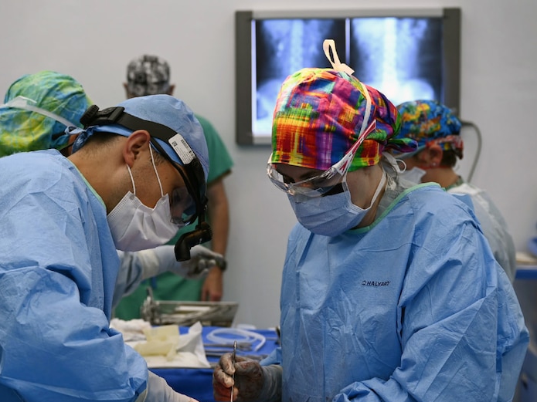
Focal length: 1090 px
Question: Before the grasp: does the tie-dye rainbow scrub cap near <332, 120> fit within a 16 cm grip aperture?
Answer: Nope.

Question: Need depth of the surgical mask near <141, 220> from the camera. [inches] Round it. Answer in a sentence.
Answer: Looking through the camera, the surgical mask near <141, 220> is about 75 in away.

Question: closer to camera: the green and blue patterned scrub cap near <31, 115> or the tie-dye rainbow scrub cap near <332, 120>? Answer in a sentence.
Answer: In this photo, of the green and blue patterned scrub cap near <31, 115> and the tie-dye rainbow scrub cap near <332, 120>, the one closer to the camera is the tie-dye rainbow scrub cap.

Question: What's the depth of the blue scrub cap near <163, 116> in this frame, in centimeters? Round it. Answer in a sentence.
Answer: The estimated depth of the blue scrub cap near <163, 116> from the camera is 188 cm.

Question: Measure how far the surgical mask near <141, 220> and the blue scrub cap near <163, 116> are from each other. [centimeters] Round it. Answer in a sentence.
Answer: The surgical mask near <141, 220> and the blue scrub cap near <163, 116> are 18 cm apart.

